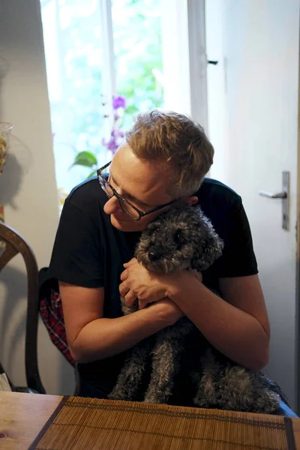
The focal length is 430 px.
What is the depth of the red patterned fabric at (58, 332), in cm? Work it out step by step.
Edges: (53, 289), (70, 364)
Actual size ~ 25.5 cm
Size in the image = sqrt((70 - 53)**2 + (364 - 289)**2) = 77 px
Distance = focal length * actual size / size in the image = 430 * 25.5 / 77 = 142.4 cm
